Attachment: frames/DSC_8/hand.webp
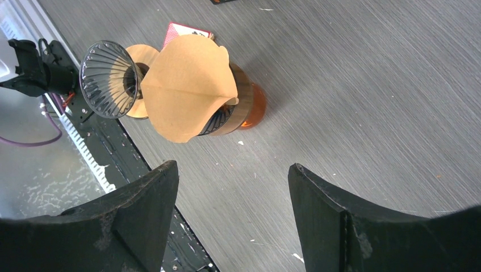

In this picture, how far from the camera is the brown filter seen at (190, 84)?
0.237 meters
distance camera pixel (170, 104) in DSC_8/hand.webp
0.251 meters
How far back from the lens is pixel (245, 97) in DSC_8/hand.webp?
0.304 meters
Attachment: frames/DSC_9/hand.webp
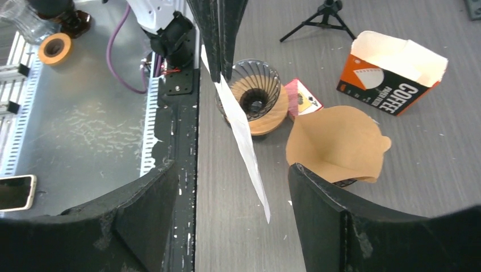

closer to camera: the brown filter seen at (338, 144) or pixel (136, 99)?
The brown filter seen at (338, 144)
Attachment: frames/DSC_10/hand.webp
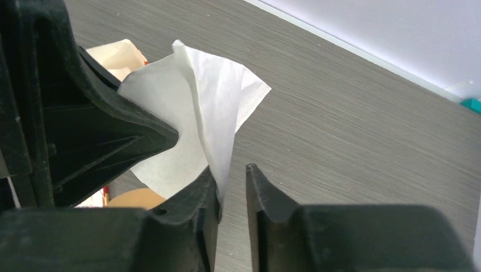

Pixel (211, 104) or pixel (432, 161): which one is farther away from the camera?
Pixel (432, 161)
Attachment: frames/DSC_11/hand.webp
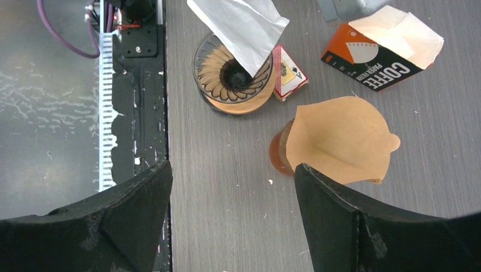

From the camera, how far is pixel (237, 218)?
0.457 meters
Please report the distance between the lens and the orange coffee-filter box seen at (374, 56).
0.398 meters
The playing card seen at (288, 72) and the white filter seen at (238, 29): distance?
0.258 meters
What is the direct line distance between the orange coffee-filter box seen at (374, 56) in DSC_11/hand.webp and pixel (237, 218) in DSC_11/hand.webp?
0.366 meters
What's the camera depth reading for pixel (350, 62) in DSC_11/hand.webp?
0.450 meters
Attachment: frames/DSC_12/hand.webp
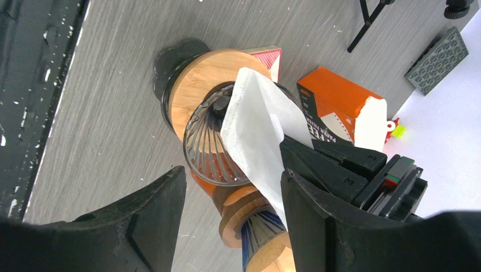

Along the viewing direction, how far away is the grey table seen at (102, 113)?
0.298 meters
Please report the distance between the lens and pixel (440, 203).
0.579 meters
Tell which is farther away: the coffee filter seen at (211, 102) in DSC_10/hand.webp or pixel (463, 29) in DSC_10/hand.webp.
Pixel (463, 29) in DSC_10/hand.webp
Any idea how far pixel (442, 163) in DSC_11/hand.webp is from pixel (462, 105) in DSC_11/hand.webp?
0.127 meters
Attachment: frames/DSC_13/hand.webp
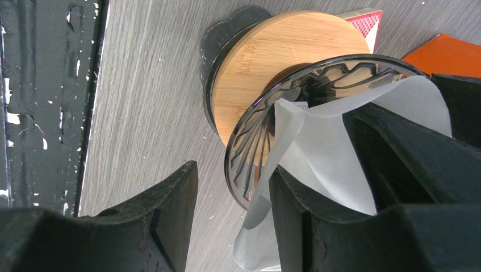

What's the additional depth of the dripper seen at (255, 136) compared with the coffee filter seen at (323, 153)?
0.022 meters
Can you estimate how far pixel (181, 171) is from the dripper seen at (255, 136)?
0.049 meters
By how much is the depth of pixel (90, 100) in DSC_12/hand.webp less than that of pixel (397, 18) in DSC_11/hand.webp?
0.092 meters
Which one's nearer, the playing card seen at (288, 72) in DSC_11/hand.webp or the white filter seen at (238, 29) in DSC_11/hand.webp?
The white filter
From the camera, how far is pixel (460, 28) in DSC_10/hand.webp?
0.438 meters
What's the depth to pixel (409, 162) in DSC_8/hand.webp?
0.384 meters
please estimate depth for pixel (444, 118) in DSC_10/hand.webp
0.549 meters
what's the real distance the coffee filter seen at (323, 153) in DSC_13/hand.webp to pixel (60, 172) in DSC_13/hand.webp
0.277 meters
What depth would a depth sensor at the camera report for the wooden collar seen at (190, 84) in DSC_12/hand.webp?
0.231 meters
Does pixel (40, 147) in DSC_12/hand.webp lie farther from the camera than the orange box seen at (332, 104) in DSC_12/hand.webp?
No
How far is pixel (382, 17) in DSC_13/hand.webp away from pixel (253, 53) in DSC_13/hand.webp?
0.198 meters
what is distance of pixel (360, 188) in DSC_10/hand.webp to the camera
0.477 meters
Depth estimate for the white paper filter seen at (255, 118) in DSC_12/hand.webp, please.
0.188 meters
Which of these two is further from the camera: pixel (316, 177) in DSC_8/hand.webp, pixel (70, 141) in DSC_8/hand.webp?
Pixel (70, 141) in DSC_8/hand.webp
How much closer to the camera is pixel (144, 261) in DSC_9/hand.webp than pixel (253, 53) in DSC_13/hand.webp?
0.051 meters
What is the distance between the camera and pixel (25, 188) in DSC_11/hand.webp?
0.452 meters
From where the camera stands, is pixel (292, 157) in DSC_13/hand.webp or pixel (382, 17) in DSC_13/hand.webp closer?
Pixel (292, 157) in DSC_13/hand.webp
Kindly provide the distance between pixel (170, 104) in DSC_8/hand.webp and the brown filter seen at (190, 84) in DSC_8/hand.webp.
0.032 meters
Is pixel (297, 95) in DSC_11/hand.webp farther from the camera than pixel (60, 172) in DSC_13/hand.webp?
Yes
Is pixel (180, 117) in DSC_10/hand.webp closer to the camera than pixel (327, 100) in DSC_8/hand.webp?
Yes
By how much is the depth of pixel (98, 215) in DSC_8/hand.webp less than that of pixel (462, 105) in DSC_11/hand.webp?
0.422 meters
